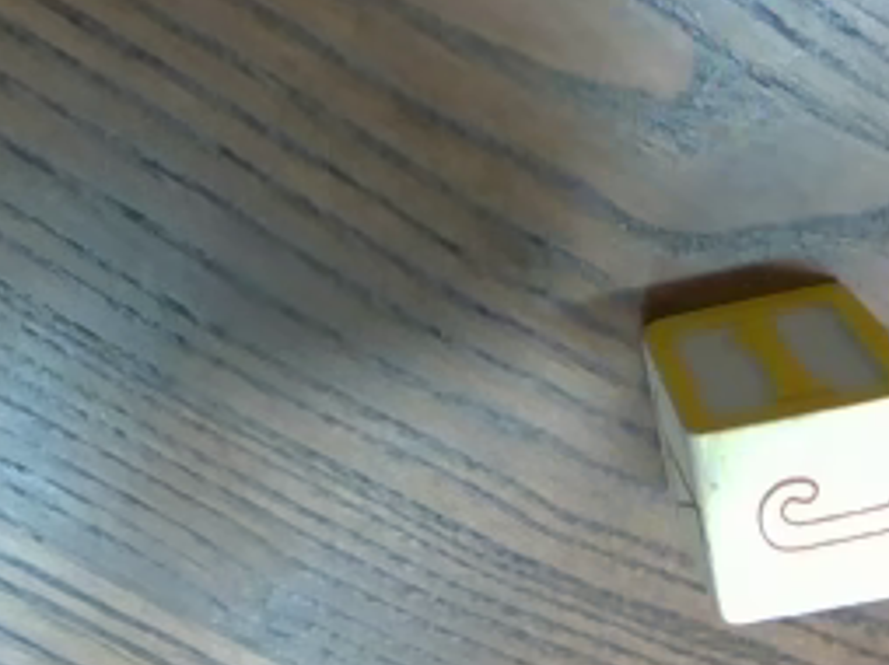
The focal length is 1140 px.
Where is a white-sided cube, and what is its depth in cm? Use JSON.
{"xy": [792, 393], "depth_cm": 14.2}
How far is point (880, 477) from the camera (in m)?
0.139
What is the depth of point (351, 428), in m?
0.176
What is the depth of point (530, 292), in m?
0.166
